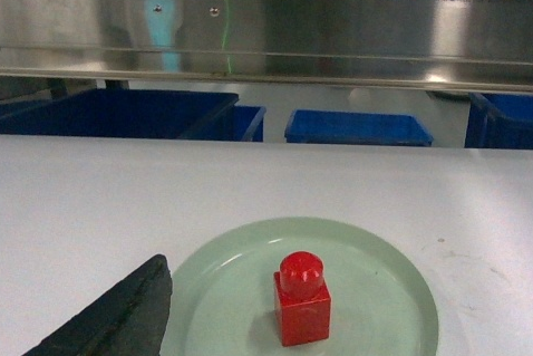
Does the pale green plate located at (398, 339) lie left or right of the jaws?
right
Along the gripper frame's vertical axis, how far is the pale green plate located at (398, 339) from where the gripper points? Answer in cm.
17.4 down
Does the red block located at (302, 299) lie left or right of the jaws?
left
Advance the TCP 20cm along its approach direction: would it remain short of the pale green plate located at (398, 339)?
no
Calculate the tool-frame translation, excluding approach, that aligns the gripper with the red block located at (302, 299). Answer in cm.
1.9 left and 13.4 down
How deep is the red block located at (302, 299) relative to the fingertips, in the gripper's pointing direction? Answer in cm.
12.1
